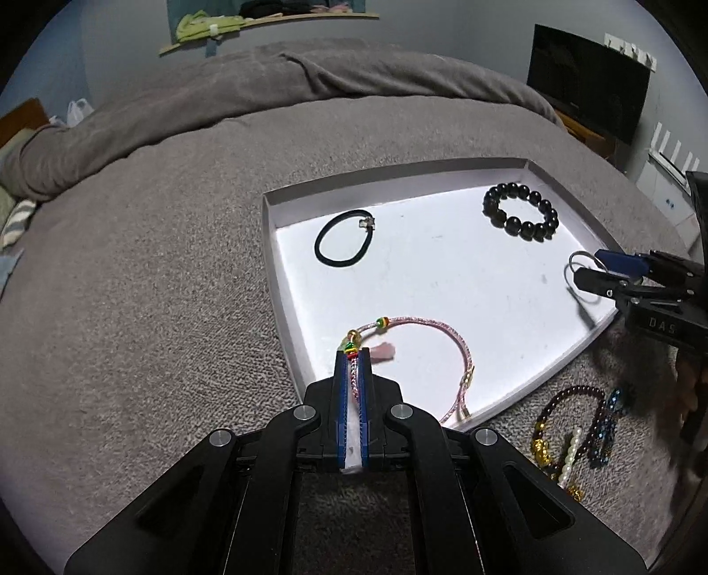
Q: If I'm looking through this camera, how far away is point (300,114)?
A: About 41.9 cm
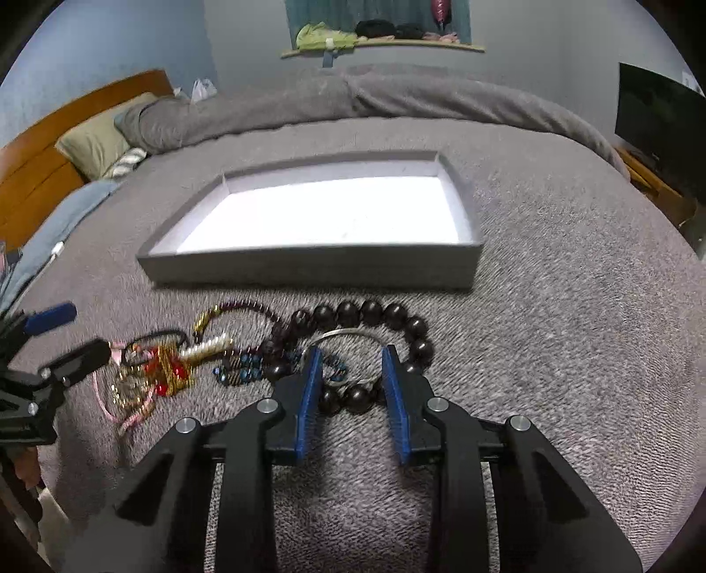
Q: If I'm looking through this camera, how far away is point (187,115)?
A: About 81.3 cm
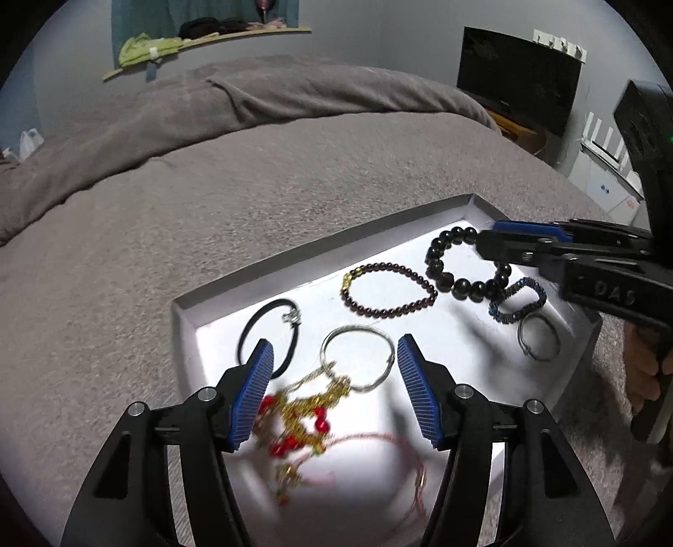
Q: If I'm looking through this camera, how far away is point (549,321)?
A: About 17.4 cm
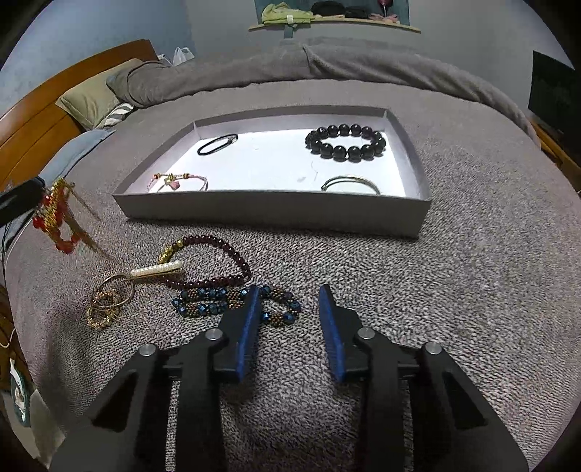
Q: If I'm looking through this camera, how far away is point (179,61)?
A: About 141.2 cm
